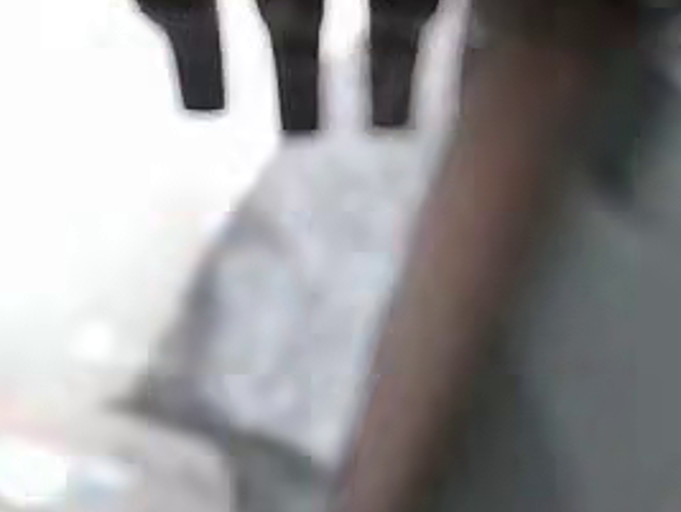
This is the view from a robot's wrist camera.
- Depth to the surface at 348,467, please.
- 4.2in
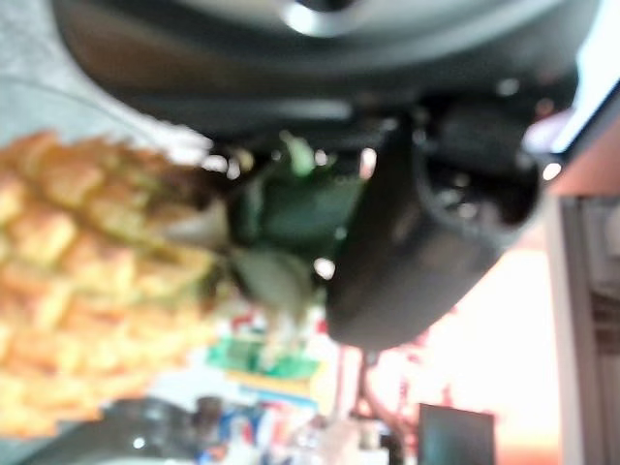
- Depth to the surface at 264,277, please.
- 4.2in
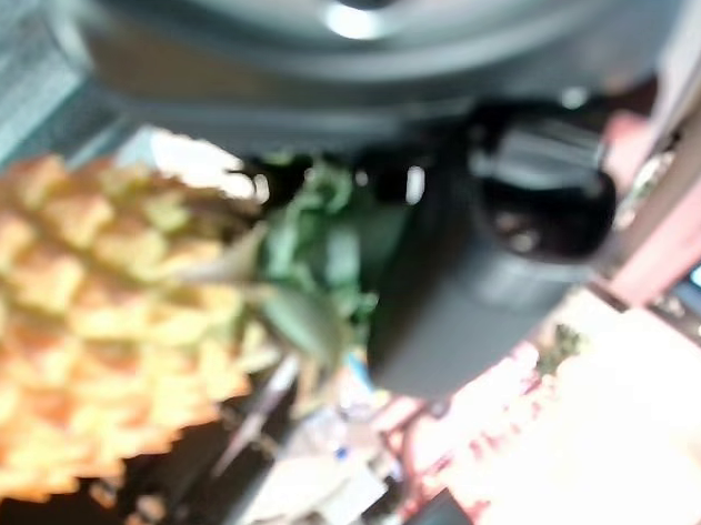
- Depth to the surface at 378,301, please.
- 3.8in
